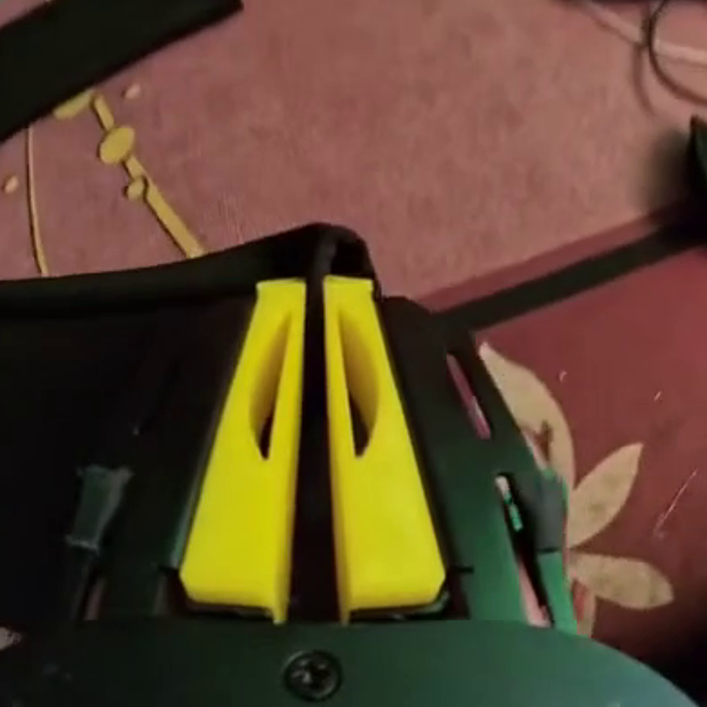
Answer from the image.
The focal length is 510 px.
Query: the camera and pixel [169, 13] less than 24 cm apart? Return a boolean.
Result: false
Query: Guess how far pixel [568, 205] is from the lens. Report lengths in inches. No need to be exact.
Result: roughly 11 in
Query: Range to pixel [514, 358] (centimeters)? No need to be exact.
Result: roughly 26 cm
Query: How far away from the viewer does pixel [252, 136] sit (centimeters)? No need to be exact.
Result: roughly 32 cm
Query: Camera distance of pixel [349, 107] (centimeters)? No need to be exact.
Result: roughly 31 cm
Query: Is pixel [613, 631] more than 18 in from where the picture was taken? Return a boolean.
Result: false
